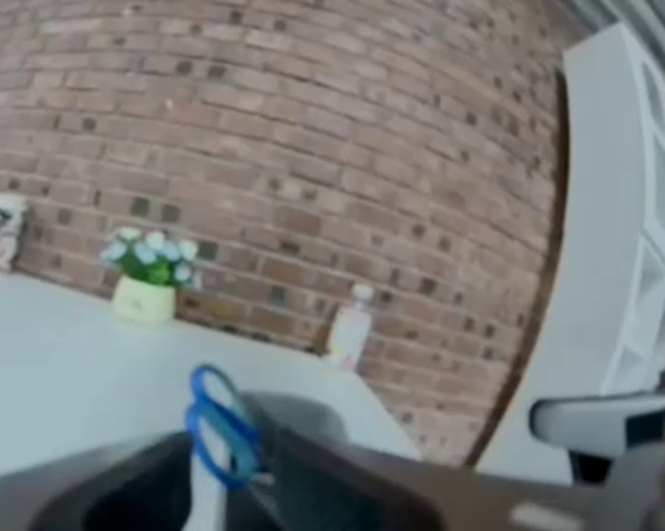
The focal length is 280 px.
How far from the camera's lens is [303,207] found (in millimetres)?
623

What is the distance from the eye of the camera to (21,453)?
0.315 feet

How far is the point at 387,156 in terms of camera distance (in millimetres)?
677

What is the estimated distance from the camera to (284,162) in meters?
0.605

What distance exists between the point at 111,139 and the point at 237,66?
0.336 meters

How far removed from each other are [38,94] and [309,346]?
3.107 ft

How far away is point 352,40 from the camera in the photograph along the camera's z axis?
64.2cm

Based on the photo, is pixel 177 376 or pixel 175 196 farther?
pixel 175 196

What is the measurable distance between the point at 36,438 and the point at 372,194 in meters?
0.705

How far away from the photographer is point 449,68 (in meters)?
0.727

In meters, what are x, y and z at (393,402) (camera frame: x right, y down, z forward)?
(0.176, 0.355, 0.729)

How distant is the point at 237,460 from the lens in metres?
0.135

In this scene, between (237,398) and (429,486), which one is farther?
(237,398)

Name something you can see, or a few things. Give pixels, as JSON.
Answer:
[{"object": "scissors", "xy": [218, 423]}]

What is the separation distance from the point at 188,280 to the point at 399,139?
0.577 meters

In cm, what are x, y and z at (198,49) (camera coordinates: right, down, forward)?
(-27.1, -52.0, 53.2)

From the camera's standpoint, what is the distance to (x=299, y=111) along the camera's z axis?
2.000 feet
